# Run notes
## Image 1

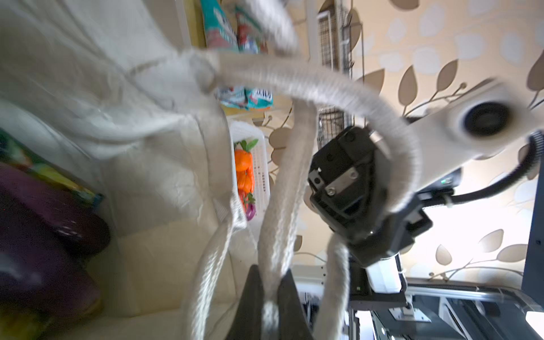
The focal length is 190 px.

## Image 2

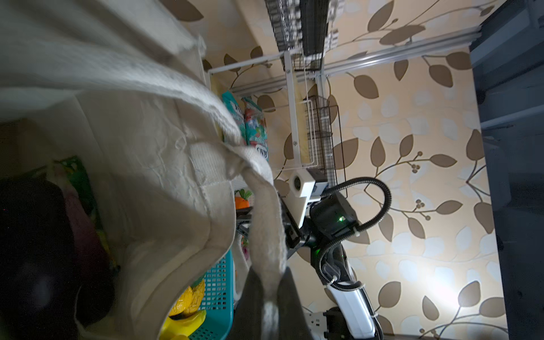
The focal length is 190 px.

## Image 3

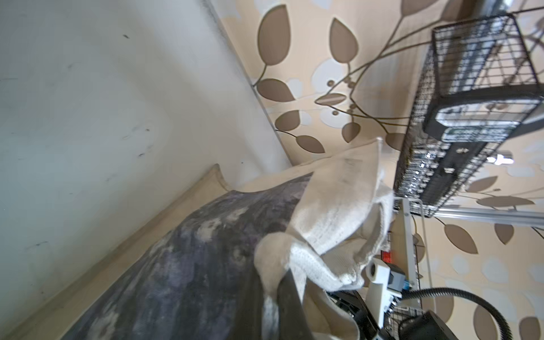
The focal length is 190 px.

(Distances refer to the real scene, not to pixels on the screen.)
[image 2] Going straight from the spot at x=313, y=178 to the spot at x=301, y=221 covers 0.072 m.
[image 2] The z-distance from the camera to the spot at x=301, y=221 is 0.297 m.
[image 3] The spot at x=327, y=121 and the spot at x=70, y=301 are 0.559 m apart.
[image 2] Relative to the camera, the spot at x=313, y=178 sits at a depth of 0.267 m.
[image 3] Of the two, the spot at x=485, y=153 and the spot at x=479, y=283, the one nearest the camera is the spot at x=485, y=153.
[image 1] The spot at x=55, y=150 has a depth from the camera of 0.193 m.
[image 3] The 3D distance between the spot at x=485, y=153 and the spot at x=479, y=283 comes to 0.646 m.
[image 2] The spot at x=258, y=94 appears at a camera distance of 0.870 m.
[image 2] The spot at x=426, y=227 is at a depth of 0.710 m.
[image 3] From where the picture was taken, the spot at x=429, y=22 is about 0.311 m away.
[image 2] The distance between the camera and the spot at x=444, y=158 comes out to 0.696 m.
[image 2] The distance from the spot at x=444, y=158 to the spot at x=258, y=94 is 0.775 m.
